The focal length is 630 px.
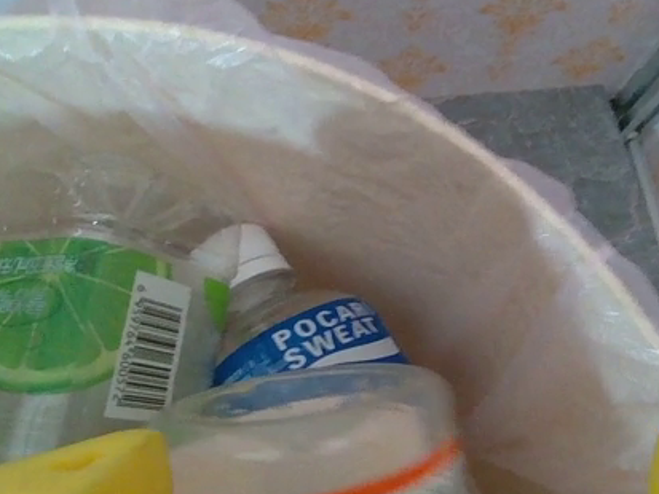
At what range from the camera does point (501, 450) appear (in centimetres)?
18.3

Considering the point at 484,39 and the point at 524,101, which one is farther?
the point at 524,101

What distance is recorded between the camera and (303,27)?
1.283ft

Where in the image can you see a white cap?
(259, 255)

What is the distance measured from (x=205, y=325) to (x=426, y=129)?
0.273ft

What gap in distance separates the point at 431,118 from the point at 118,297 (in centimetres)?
8.3

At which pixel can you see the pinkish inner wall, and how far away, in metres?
[530,324], 0.149 metres

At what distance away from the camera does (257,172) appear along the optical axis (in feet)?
0.61

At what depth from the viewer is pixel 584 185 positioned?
0.46 meters

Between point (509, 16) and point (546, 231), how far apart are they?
0.32 m

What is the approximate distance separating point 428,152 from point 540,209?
29 millimetres

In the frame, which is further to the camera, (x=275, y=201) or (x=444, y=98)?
(x=444, y=98)

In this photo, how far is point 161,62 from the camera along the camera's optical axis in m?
0.14

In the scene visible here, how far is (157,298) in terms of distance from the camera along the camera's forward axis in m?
0.16

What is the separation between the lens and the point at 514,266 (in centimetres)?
14.4

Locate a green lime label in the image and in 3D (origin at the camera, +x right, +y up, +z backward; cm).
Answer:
(43, 340), at (-6.1, -2.0, -14.4)

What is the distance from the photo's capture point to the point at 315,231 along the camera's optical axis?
21.0 cm

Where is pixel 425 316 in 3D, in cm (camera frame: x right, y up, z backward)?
(3.2, -2.3, -20.7)

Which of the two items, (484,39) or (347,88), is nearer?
(347,88)

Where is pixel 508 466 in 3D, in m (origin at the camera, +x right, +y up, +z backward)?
(0.053, -0.065, -0.182)
